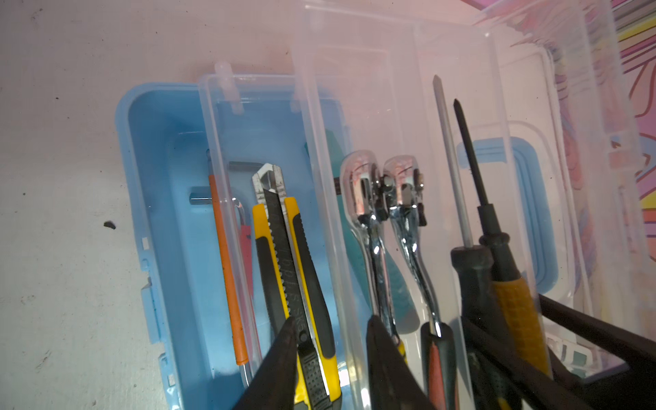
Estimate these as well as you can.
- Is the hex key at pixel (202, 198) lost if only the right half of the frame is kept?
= yes
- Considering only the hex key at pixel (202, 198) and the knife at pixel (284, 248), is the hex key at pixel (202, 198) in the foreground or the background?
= the background
